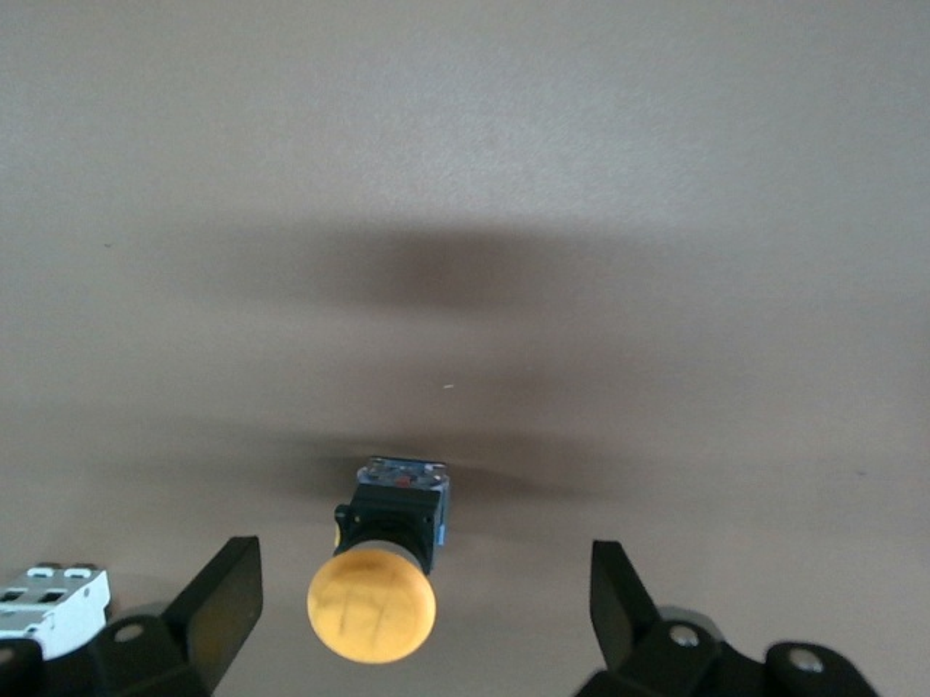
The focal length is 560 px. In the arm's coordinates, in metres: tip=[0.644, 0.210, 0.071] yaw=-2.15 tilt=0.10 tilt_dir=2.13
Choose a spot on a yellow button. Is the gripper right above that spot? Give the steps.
Yellow button: at (369, 598)
Spot straight below the gripper: (448, 455)
Error right in the image: about -0.019 m
Error up in the image: about -0.013 m
Image right, in the arm's axes = (cos(yaw), sin(yaw)) = (cos(-2.15), sin(-2.15)) = (-0.547, -0.837)
Image up, in the arm's axes = (-sin(yaw), cos(yaw)) = (0.837, -0.547)
Move = error right * image right + error up * image up = -0.019 * (-0.547, -0.837) + (-0.013) * (0.837, -0.547) = (0.000, 0.023) m
Target = tip + move = (0.644, 0.210) + (0.000, 0.023) = (0.644, 0.233) m
Length of the move = sqrt(0.000^2 + 0.023^2) = 0.023 m
Lined up (within 0.02 m)? 0.023 >= 0.02, so no
